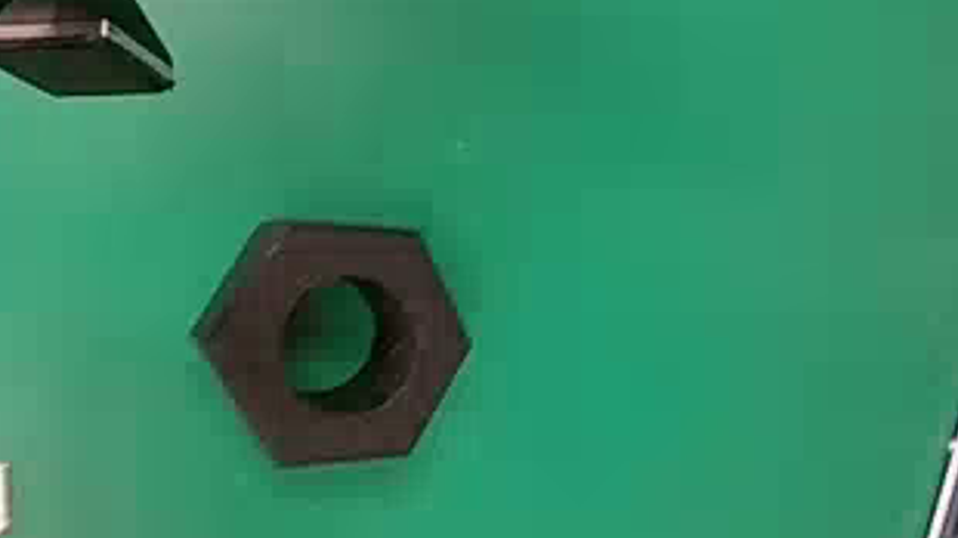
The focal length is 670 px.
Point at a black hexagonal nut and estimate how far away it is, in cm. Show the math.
Pixel: (360, 422)
Opposite edges: (199, 344), (468, 344)
Size in pixels = 468 - 199 = 269 px
Physical size ≈ 9.7 cm
Distance from the camera = focal length * physical size / size in pixels = 670 * 9.7 / 269 = 24.2 cm
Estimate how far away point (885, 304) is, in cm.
47.5
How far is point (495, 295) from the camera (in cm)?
32.3
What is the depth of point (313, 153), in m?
0.28
